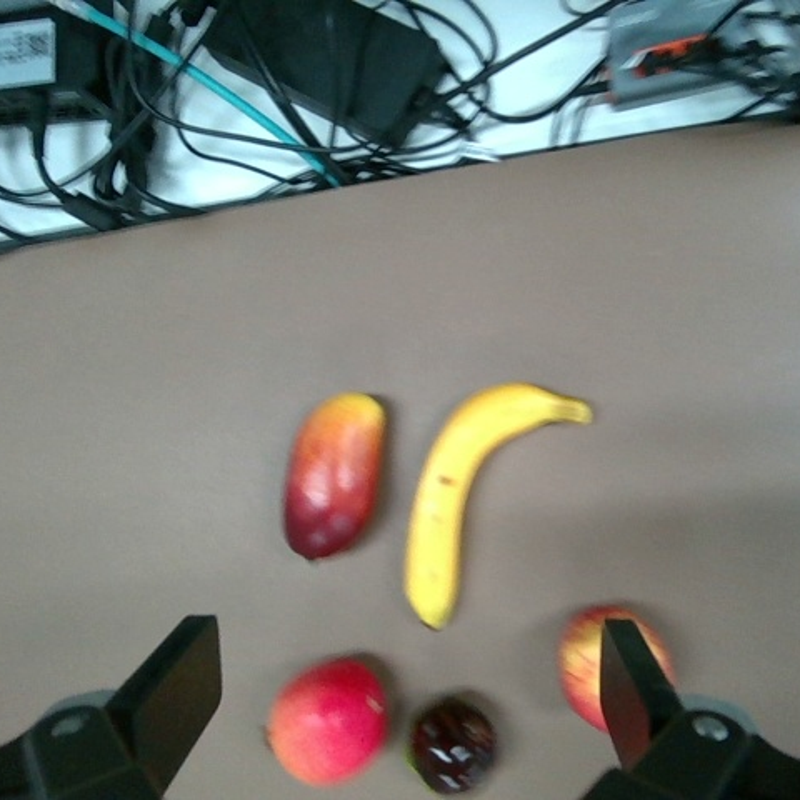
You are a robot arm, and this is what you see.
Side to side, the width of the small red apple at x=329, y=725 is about 8.1 centimetres.
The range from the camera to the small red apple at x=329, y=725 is 41.8 centimetres.
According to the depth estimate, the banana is 45.2 centimetres from the camera.
